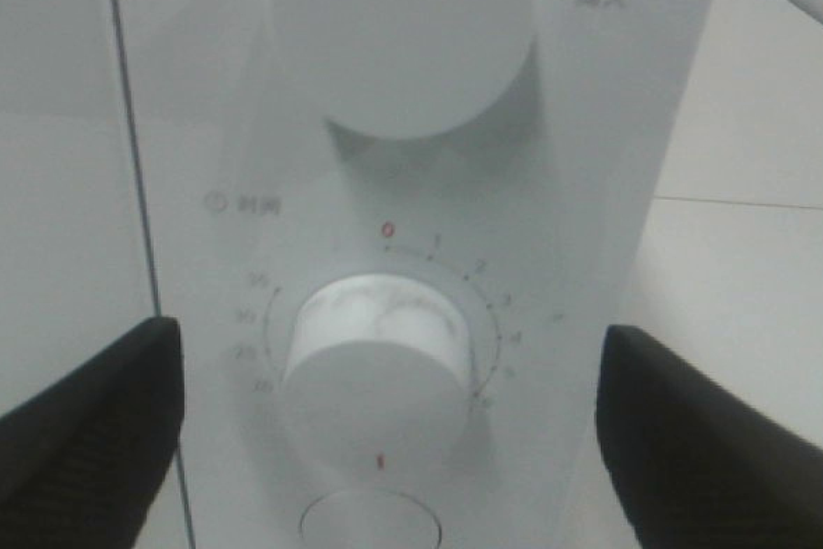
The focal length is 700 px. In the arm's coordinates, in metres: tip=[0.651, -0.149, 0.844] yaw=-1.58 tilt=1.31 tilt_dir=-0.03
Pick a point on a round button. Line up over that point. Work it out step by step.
Round button: pixel (368, 524)
Spot straight below the gripper: (397, 384)
Offset right in the image ≈ -0.001 m
Offset up in the image ≈ 0.013 m (as if seen from straight overhead; perspective puts the point's pixel below the landing spot)
Image right, in the arm's axes = (cos(yaw), sin(yaw)) = (cos(-1.58), sin(-1.58)) = (-0.009, -1.000)
Image up, in the arm's axes = (-sin(yaw), cos(yaw)) = (1.000, -0.009)
Move = offset right · image right + offset up · image up = -0.001 · (-0.009, -1.000) + 0.013 · (1.000, -0.009) = (0.013, 0.001) m
Goal = tip + move = (0.651, -0.149) + (0.013, 0.001) = (0.664, -0.148) m
Length of the move = √(0.013² + 0.001²) = 0.013 m
Lined up before the move (within 0.02 m)? 0.013 < 0.02, so yes
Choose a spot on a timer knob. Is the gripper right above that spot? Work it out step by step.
Timer knob: pixel (376, 362)
Spot straight below the gripper: (397, 384)
Offset right in the image ≈ -0.004 m
Offset up in the image ≈ 0.003 m
Image right, in the arm's axes = (cos(yaw), sin(yaw)) = (cos(-1.58), sin(-1.58)) = (-0.009, -1.000)
Image up, in the arm's axes = (-sin(yaw), cos(yaw)) = (1.000, -0.009)
Move = offset right · image right + offset up · image up = -0.004 · (-0.009, -1.000) + 0.003 · (1.000, -0.009) = (0.003, 0.004) m
Goal = tip + move = (0.651, -0.149) + (0.003, 0.004) = (0.654, -0.145) m
Length of the move = √(0.003² + 0.004²) = 0.005 m
Lined up (within 0.02 m)? 0.005 < 0.02, so yes
